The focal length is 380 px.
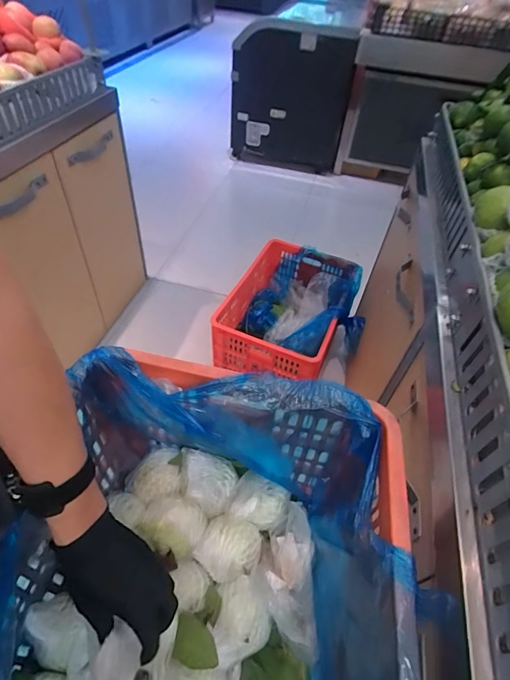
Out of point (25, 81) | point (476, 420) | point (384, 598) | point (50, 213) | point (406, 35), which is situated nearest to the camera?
point (384, 598)

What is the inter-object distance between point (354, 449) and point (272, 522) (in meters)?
0.203

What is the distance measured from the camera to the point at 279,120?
252.6cm

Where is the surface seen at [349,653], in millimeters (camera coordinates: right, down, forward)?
(100, 330, 406)

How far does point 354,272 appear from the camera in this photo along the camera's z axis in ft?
5.001

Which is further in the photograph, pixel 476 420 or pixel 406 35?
pixel 406 35

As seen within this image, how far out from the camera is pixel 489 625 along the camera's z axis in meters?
0.353

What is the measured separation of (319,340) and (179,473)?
0.824 m

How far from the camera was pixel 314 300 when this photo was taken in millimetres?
1650

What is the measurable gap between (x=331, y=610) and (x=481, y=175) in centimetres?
69.6

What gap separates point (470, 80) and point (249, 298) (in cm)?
116.4

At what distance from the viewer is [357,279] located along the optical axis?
151.6 centimetres

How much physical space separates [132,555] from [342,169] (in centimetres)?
261.4

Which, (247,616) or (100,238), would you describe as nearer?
(247,616)

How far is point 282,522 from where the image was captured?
588mm

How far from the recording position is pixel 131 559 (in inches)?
15.96

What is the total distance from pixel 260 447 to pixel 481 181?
57.1 centimetres

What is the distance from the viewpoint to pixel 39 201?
1121 mm

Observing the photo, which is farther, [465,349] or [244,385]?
[465,349]

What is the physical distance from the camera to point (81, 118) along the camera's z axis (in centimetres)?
118.4

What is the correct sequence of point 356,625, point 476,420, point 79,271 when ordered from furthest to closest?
point 79,271 → point 476,420 → point 356,625

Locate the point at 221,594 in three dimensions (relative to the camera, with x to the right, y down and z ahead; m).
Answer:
(-0.045, 0.342, 0.517)

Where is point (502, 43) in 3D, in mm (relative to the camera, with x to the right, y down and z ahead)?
(884, -1058, 1373)
